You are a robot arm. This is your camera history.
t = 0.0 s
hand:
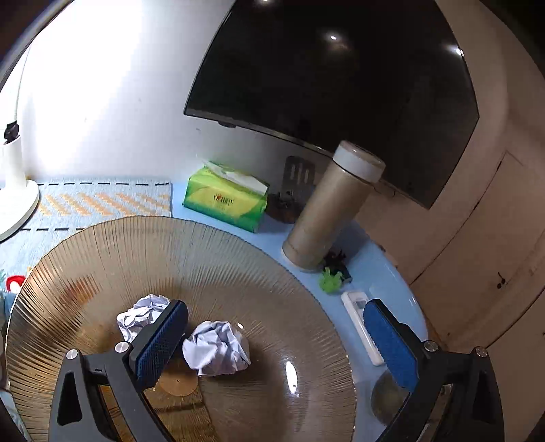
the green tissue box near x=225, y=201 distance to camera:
0.306 meters.
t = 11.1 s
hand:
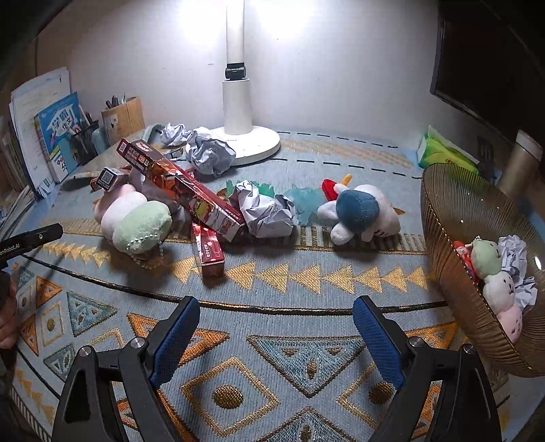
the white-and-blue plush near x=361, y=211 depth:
0.154 meters.
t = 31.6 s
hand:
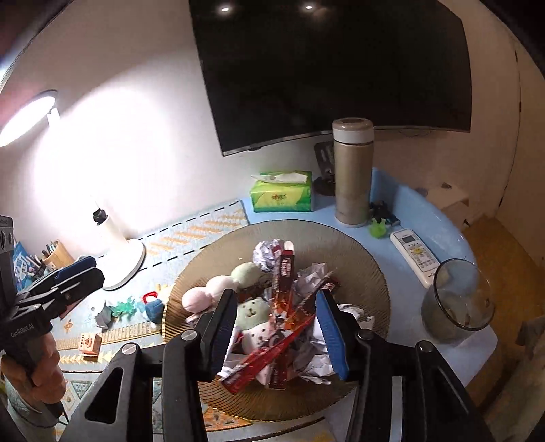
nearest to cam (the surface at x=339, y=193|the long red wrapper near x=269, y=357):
The long red wrapper near x=269, y=357.
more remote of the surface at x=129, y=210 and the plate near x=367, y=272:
The surface at x=129, y=210.
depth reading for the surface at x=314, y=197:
0.480 meters.
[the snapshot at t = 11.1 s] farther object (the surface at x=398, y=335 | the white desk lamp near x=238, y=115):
The white desk lamp near x=238, y=115.
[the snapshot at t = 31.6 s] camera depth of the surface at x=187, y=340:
0.070 meters.
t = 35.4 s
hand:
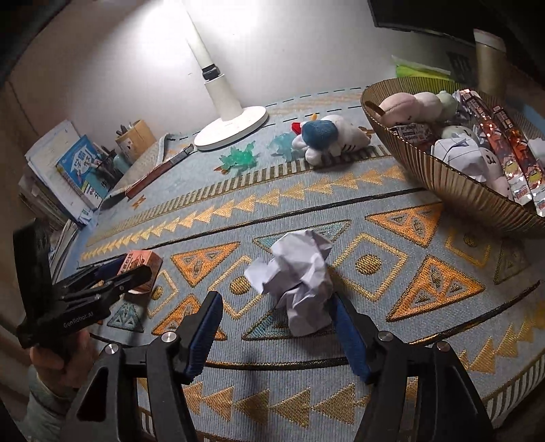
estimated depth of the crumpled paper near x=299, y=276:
0.110 meters.
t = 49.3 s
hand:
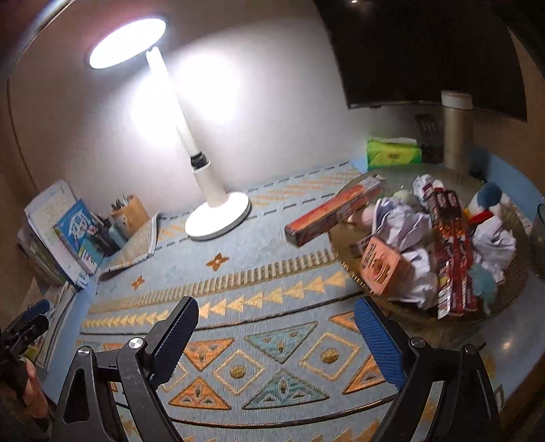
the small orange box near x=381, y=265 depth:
0.185 meters.
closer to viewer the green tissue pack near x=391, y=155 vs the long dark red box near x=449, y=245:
The long dark red box.
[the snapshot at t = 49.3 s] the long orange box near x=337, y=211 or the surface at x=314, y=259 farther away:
The surface at x=314, y=259.
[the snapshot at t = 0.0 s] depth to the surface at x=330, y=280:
0.302 meters.
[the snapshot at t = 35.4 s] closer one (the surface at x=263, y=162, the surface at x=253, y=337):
The surface at x=253, y=337.
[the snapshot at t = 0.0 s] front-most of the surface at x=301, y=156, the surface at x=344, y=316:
The surface at x=344, y=316.
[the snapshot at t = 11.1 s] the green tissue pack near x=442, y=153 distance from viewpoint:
0.282 meters.
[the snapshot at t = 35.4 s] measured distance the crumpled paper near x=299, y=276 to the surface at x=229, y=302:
0.077 meters.
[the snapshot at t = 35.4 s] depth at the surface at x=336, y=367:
0.108 meters.
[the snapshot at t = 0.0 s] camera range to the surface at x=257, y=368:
0.160 meters.
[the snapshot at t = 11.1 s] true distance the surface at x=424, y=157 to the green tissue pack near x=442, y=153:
0.046 meters.
